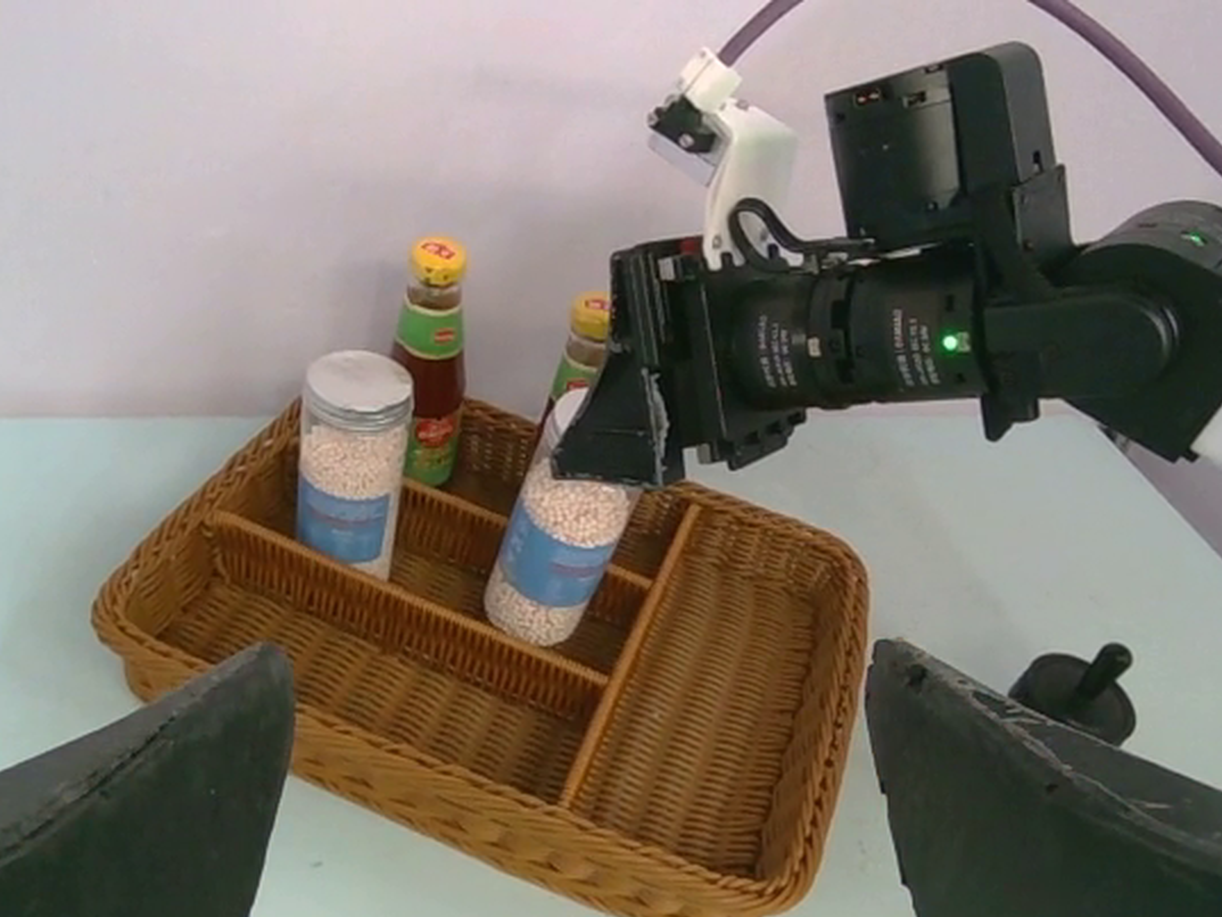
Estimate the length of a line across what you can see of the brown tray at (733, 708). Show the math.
Real size ≈ 40.2 cm
Edges: (166, 517), (842, 768)
Size in pixels = √((842 - 166)² + (768 - 517)²) = 721 px
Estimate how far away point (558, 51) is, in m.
0.611
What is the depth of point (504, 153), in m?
0.648
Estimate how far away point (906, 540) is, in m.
0.776
